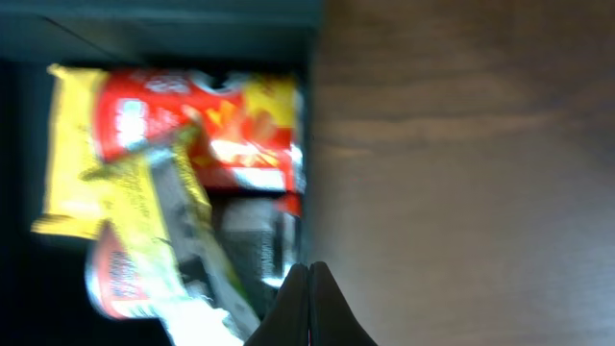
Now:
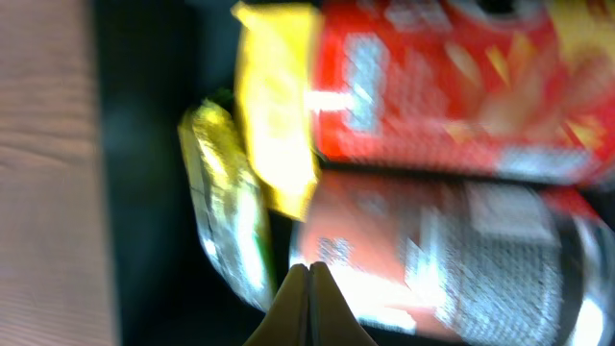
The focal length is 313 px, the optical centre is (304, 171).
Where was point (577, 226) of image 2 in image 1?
[284, 218]
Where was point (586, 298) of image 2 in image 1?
[286, 264]
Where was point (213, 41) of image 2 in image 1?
[35, 95]
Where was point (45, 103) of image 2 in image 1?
out of view
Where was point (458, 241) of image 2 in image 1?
[211, 239]
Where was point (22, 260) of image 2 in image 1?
out of view
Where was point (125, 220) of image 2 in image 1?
out of view
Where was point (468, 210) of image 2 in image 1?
[221, 216]
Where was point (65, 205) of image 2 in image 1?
out of view
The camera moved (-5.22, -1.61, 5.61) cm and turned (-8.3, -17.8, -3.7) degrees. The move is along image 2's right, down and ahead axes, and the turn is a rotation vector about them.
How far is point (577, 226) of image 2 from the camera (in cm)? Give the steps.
In image 1: (284, 218)
Lens distortion: small
With the camera's turn undone = (284, 218) rotated by (8.3, 17.8, 3.7) degrees = (381, 174)
Parallax in x = 381 - 577 = -196 px
Pixels from centre = 381 - 304 = 77 px
Depth = (focal length * move right - pixels from centre * move ahead) / parallax = (313 * (-5.22) - 77 * 5.61) / (-196) = (-1633.86 - 431.97) / (-196) = -2065.83 / (-196) = 10.5 cm
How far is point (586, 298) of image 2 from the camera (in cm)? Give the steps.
In image 1: (286, 264)
Lens distortion: small
With the camera's turn undone = (286, 264) rotated by (8.3, 17.8, 3.7) degrees = (379, 220)
Parallax in x = 379 - 586 = -207 px
Pixels from centre = 379 - 304 = 75 px
Depth = (focal length * move right - pixels from centre * move ahead) / parallax = (313 * (-5.22) - 75 * 5.61) / (-207) = (-1633.86 - 420.75) / (-207) = -2054.61 / (-207) = 9.9 cm
